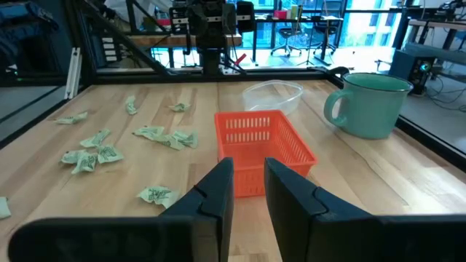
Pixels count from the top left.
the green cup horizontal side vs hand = right
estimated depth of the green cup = 38.5 centimeters
